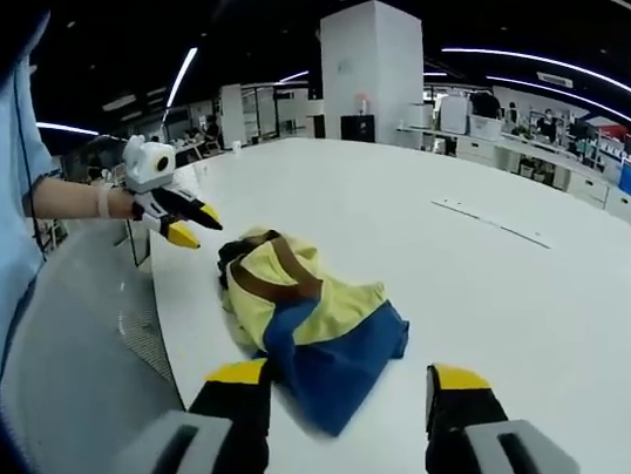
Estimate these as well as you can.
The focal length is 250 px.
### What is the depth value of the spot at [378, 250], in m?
0.369 metres

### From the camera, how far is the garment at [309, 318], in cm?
21.6 centimetres

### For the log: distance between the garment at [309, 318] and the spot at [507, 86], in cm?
712.9 centimetres

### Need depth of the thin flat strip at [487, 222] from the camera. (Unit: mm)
406 millimetres

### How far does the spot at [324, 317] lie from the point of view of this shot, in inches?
8.9 inches

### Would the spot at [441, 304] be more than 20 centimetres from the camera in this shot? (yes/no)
Yes

